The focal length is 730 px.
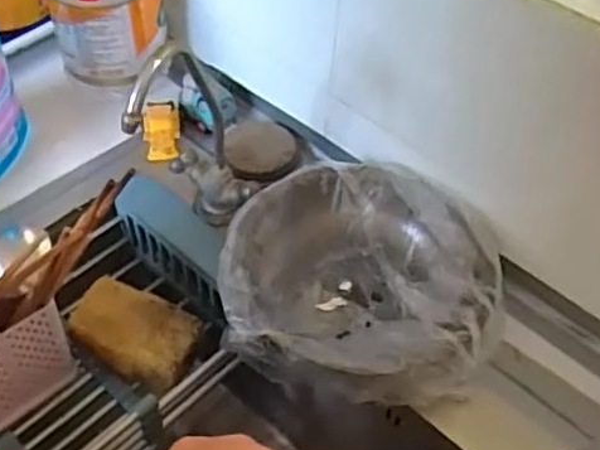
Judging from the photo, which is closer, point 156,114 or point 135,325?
point 135,325

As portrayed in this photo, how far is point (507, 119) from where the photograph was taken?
558 mm

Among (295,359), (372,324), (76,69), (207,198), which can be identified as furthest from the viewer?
(76,69)

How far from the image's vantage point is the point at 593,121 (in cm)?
51.0

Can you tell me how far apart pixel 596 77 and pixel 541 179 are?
10.7cm

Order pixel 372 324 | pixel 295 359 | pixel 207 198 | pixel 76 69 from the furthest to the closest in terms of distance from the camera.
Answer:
pixel 76 69 > pixel 207 198 > pixel 372 324 > pixel 295 359

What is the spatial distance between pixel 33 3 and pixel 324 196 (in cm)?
43.1

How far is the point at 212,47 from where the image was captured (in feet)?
2.480

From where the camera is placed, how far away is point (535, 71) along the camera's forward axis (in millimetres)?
512

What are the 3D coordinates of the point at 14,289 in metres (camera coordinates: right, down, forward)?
(-0.202, 0.046, 0.510)

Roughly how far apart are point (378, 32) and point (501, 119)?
0.387ft

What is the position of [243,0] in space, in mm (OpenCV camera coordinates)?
(-54, -218, 703)

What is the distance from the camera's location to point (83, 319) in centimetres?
61.4

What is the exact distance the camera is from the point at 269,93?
2.376 feet

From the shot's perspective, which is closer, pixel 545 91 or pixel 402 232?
pixel 545 91

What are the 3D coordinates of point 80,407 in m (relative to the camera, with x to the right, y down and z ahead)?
(-0.188, 0.156, 0.619)

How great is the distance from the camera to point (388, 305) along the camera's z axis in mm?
607

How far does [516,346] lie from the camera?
58.6 cm

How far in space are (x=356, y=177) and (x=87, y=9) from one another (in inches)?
11.57

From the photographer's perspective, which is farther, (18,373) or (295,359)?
(18,373)

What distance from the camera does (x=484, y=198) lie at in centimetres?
60.9

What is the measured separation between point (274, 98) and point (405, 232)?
0.203 metres

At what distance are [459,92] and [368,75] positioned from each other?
8.4 centimetres
